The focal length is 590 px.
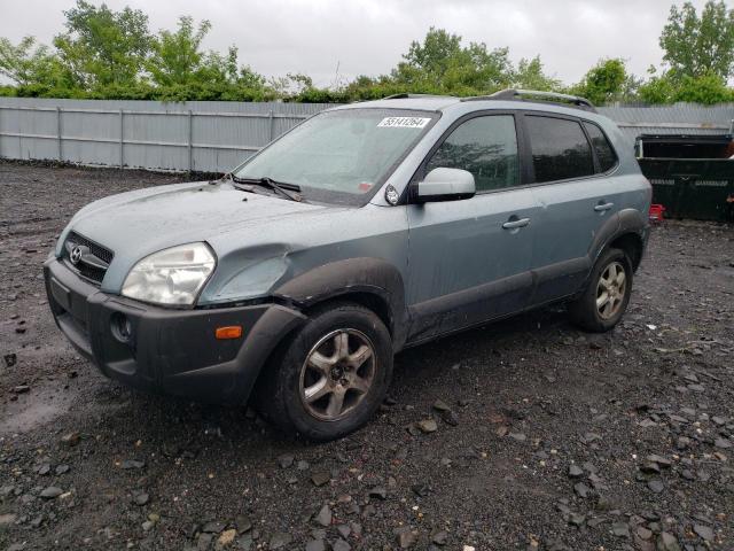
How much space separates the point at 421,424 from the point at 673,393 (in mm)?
1737

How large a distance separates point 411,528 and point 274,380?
0.89m

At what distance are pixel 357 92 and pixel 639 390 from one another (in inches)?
568

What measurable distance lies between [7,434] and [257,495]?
4.75 feet

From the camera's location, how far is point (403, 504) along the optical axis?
258cm

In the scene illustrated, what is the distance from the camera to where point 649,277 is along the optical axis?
6934 millimetres

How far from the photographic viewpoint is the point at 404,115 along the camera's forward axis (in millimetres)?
3576

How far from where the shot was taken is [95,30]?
158 ft

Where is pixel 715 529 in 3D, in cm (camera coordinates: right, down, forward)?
(146, 107, 247)

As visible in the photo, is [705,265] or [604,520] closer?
[604,520]

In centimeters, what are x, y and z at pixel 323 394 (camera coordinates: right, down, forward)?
(-22, 60, 296)

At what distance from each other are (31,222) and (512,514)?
901cm

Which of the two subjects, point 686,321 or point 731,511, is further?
point 686,321

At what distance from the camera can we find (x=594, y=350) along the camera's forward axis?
4.47 metres

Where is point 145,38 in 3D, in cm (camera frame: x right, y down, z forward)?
(-2419, -2581, 6412)

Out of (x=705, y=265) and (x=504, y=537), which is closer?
(x=504, y=537)

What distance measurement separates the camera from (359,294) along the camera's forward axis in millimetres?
3010

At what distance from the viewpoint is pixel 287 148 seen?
156 inches

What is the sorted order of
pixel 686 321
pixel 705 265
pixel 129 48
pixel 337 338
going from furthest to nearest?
pixel 129 48, pixel 705 265, pixel 686 321, pixel 337 338

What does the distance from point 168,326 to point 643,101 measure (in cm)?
1536

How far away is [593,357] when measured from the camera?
4340 mm

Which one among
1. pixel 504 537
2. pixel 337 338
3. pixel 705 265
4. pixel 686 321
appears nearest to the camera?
pixel 504 537

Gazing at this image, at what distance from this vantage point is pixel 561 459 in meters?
2.96
